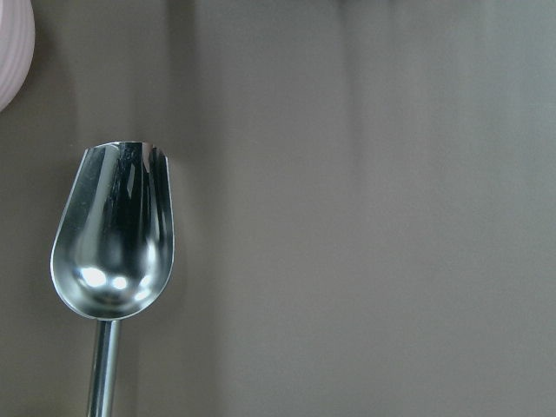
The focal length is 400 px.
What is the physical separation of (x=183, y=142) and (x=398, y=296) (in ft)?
0.768

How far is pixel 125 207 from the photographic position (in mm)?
327

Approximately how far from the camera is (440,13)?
0.345m

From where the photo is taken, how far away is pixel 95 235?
319 mm

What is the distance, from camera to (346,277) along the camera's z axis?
1.175ft

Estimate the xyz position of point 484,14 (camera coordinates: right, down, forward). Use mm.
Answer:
(177, -166, 345)

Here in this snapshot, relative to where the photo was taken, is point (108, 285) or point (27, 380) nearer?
point (108, 285)

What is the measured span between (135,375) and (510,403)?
0.341 m

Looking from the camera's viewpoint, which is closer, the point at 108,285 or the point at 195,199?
the point at 108,285

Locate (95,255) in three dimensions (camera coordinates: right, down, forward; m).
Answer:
(-0.145, 0.038, 0.317)

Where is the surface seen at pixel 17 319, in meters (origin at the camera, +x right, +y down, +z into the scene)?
(-0.236, 0.101, 0.362)

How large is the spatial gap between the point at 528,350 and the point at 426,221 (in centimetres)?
15.0

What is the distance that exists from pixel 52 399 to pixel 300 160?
31.3 centimetres

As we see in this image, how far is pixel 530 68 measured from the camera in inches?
13.66

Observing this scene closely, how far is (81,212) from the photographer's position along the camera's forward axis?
0.323 meters

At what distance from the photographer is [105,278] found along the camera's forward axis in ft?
1.035

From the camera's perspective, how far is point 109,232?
0.320m

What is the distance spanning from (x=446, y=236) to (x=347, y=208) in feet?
0.299

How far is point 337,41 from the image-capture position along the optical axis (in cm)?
34.8

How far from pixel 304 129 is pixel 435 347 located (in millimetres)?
228
